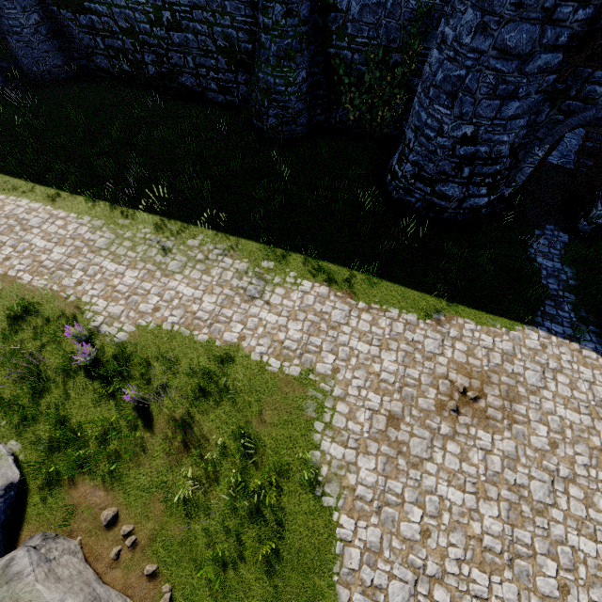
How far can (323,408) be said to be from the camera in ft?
25.1

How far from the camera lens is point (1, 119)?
13891 millimetres

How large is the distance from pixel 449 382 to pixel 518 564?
379 centimetres

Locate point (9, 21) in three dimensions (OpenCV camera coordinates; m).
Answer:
(-13.52, -12.99, 13.98)

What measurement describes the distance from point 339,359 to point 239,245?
5168 mm

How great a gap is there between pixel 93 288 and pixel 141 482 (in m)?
5.88

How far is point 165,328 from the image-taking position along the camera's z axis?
8656mm

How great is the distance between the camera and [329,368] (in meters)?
8.18

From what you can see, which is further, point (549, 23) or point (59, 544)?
point (549, 23)

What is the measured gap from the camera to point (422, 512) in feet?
21.7

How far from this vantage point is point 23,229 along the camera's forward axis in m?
10.4

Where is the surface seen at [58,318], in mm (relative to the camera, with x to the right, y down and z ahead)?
(-7010, 504, 8711)

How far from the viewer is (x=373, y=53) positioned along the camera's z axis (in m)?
11.7

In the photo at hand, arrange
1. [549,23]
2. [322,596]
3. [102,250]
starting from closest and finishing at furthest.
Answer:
[322,596] < [549,23] < [102,250]

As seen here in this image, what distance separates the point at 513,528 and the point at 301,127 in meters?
15.3

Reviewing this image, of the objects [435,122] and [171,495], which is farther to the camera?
[435,122]

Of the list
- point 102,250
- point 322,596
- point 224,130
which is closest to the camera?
point 322,596

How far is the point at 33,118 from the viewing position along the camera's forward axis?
45.9ft

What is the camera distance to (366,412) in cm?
762

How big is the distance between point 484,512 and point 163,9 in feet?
67.9

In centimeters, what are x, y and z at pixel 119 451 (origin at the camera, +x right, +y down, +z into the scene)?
(-422, 352, 702)

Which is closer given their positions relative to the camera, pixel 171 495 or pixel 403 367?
pixel 171 495

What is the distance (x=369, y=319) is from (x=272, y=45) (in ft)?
35.6
